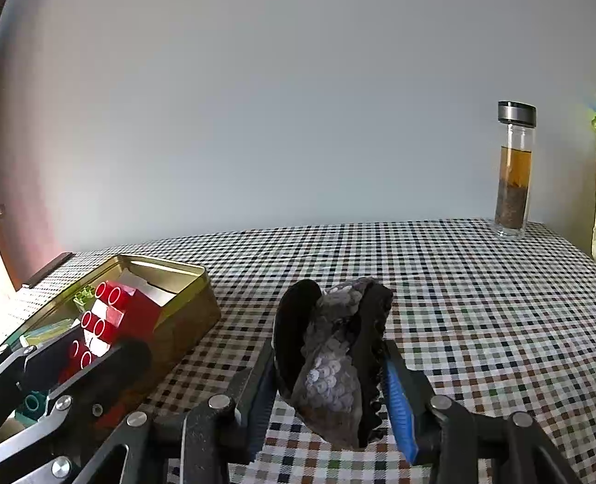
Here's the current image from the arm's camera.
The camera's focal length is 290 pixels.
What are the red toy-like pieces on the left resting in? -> They are in an open, gold-coloured box.
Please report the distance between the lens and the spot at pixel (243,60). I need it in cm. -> 39.2
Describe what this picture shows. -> Black gripper fingers hold a dark, crumpled item with a patch of shiny round scales above a checked tablecloth, with an open box of colourful items on the left and a capped bottle near a plain wall at the back.
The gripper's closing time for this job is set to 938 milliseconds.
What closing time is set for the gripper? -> The closing time is set to 938 milliseconds.
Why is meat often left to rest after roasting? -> Resting helps the meat keep its juices when it is cut.
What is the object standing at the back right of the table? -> It is a clear bottle with a silver and black cap, holding an amber liquid with dark bits at the bottom.
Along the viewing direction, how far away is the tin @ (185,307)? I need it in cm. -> 22.8
